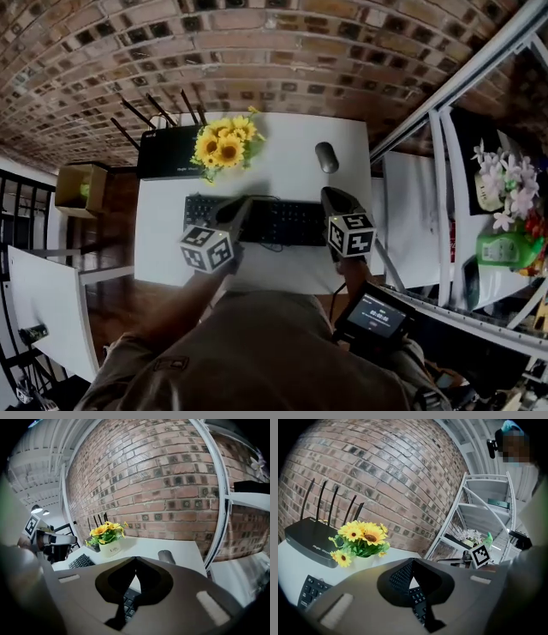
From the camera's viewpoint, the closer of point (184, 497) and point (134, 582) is point (134, 582).
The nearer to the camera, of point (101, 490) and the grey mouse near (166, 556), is the grey mouse near (166, 556).
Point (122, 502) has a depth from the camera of 430 millimetres.
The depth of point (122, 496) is 412 millimetres.
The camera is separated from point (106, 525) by 305 millimetres.
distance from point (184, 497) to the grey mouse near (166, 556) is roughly 290 millimetres
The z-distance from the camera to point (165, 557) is 237 millimetres.
